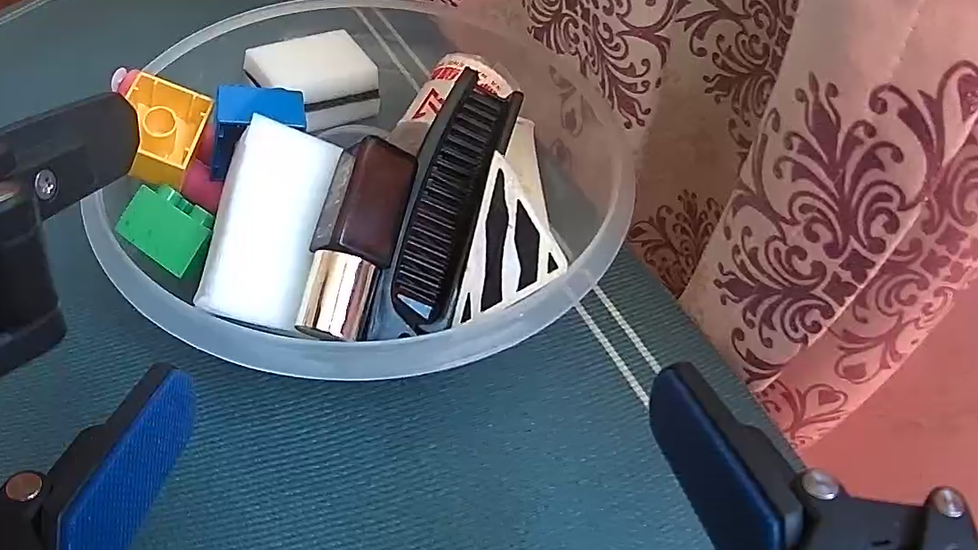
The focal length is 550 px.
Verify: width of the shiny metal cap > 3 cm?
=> no
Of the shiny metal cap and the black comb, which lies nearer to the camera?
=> the shiny metal cap
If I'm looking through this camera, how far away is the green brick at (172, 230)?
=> about 16.9 cm
